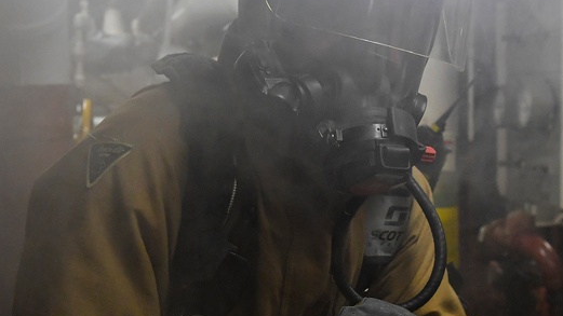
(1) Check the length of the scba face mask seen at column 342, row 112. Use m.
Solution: 0.23m
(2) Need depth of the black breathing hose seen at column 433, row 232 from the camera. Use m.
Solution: 1.25m
